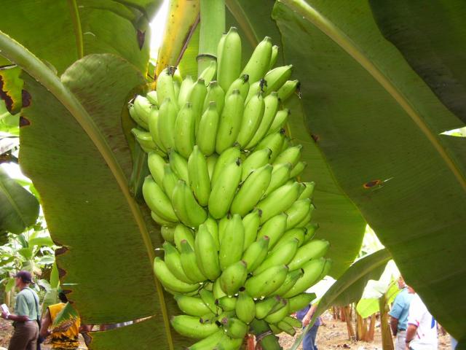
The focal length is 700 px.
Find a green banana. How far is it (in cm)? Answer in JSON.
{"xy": [229, 122], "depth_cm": 126.7}
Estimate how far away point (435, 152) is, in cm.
165.5
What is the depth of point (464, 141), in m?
1.624
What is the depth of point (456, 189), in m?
1.677
